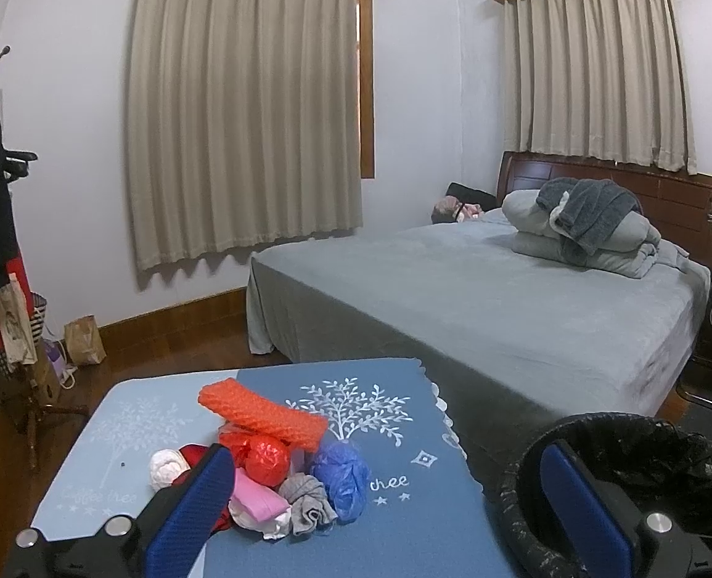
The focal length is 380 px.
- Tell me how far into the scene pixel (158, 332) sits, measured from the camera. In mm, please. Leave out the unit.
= 2068
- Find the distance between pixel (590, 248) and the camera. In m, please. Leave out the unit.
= 1.346
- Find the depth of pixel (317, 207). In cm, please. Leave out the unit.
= 249.5
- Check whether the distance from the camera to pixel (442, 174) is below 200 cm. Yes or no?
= No.
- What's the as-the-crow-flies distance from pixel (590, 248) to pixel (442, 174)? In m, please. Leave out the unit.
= 1.979
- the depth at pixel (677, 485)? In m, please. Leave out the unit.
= 0.323
